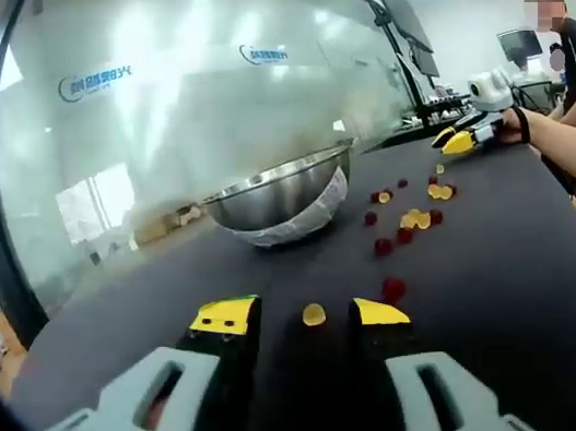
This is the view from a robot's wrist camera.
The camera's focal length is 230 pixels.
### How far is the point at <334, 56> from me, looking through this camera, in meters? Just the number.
1.101

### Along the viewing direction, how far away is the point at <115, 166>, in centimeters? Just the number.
46.2

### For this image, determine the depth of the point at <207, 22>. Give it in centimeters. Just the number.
59.9

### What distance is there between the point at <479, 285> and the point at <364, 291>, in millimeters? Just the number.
79

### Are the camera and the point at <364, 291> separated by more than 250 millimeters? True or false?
false

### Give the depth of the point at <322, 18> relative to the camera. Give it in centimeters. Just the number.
106.1

